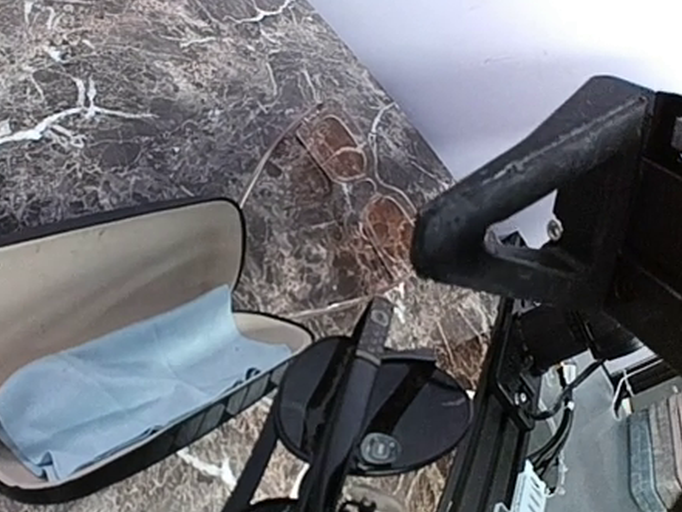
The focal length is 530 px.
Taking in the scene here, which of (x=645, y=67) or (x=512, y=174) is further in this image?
(x=645, y=67)

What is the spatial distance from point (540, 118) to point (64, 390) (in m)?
0.617

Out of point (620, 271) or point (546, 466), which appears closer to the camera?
point (620, 271)

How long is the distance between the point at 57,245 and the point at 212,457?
0.120 meters

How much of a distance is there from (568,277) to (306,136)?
32.1 cm

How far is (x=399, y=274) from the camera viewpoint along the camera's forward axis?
422 millimetres

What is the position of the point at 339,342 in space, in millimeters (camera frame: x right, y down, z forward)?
(0, 24, 145)

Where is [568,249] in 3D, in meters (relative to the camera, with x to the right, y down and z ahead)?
(0.065, -0.002, 0.142)

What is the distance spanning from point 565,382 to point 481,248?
0.493m

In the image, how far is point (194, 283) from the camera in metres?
0.257

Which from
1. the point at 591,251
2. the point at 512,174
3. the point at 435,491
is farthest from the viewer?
the point at 435,491

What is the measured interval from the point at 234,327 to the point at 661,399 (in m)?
0.710

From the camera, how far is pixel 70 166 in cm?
24.8

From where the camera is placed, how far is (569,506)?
451mm

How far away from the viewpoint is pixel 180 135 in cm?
31.9

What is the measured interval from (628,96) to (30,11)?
33.1cm

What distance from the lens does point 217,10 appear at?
1.416 ft

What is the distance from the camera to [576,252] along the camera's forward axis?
0.140m

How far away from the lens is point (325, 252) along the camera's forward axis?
1.204 ft

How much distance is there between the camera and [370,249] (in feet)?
1.343

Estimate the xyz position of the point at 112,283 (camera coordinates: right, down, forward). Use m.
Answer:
(-0.098, 0.011, 0.213)

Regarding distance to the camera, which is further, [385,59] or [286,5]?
[385,59]

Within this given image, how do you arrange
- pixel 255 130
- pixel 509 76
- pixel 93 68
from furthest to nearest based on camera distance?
pixel 509 76 > pixel 255 130 > pixel 93 68
